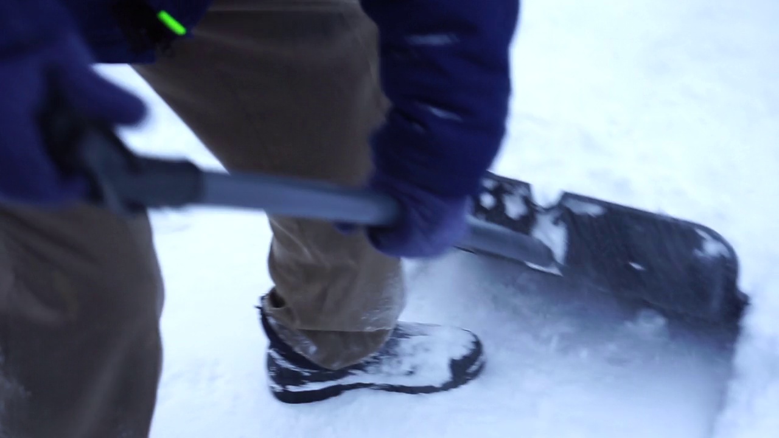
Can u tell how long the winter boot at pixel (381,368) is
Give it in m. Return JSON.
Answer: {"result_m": 0.31}
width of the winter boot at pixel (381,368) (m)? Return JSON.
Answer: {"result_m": 0.10}
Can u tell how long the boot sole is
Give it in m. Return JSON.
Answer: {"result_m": 0.30}
